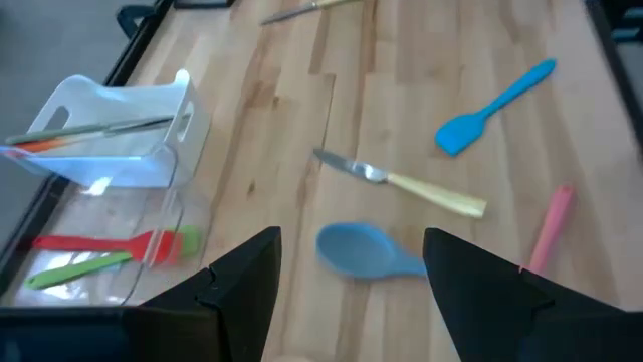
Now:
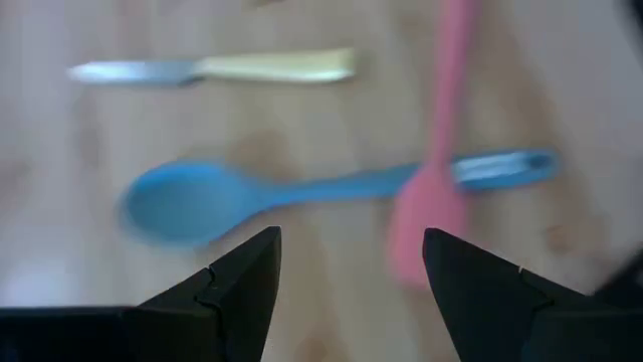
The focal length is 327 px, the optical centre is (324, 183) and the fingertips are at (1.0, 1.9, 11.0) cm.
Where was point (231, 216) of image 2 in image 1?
[380, 268]
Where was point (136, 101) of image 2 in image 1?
[344, 181]
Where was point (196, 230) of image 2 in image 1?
[356, 268]
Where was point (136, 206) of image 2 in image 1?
[324, 241]
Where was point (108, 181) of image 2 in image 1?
[312, 220]
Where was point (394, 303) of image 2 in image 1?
out of view
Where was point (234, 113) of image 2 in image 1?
[400, 209]
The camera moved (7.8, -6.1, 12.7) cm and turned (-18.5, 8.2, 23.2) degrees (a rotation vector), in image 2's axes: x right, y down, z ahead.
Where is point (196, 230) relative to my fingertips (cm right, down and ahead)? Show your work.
Match in image 1: (356, 268)
Lens distortion: small
Corrected for the turn = (356, 268) rotated by (18.5, -8.2, -23.2) degrees = (319, 153)
Disparity in x = 319 - 196 = 123 px
Pixels from centre = 319 - 324 = -5 px
Depth = (focal length * move right - pixels from centre * move ahead) / disparity = (327 * 7.8 - (-5) * 12.7) / 123 = (2550.6 - (-63.5)) / 123 = 2614.1 / 123 = 21.3 cm
Right of the camera = (x - centre x) * depth / focal length = (196 - 324) * 21.3 / 327 = -8.3 cm
Down from the camera = (y - centre y) * depth / focal length = (230 - 183) * 21.3 / 327 = 3.1 cm
From the fingertips = (right, down, depth) - fingertips = (-8.3, 3.1, 21.3) - (1.0, 1.9, 11.0) = (-9.3, 1.2, 10.3) cm
Would the fingertips close on that exact spot? no
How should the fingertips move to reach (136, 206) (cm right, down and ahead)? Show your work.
Match in image 1: (324, 241)
Lens distortion: small
Corrected for the turn = (324, 241) rotated by (18.5, -8.2, -23.2) degrees = (280, 142)
Disparity in x = 280 - 136 = 144 px
Pixels from centre = 280 - 324 = -44 px
Depth = (focal length * move right - pixels from centre * move ahead) / disparity = (327 * 7.8 - (-44) * 12.7) / 144 = (2550.6 - (-558.8)) / 144 = 3109.4 / 144 = 21.6 cm
Right of the camera ~ -12.6 cm
Down from the camera ~ 1.5 cm
From the fingertips = (right, down, depth) - fingertips = (-12.6, 1.5, 21.6) - (1.0, 1.9, 11.0) = (-13.6, -0.4, 10.6) cm
Would the fingertips close on that exact spot? no
